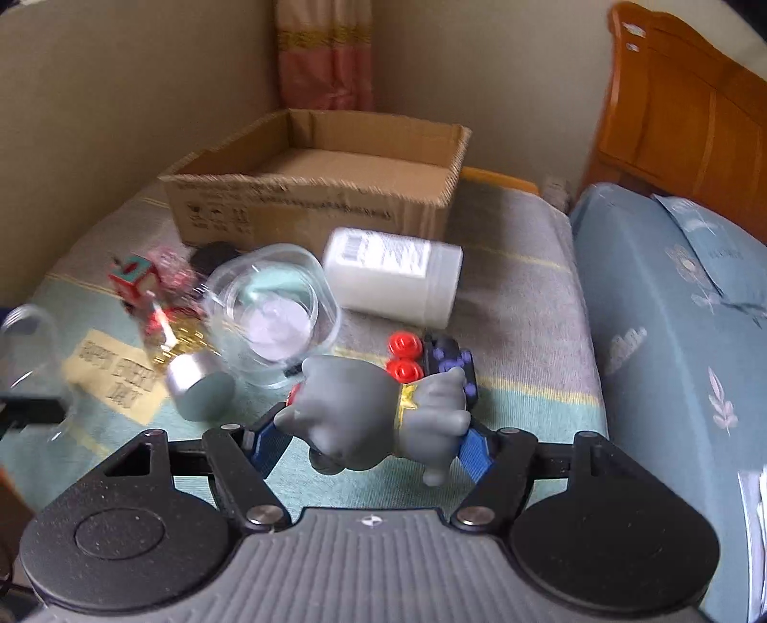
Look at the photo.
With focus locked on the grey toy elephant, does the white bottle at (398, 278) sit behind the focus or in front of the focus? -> behind the focus
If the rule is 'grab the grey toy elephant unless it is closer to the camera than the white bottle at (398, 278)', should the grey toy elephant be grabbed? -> no
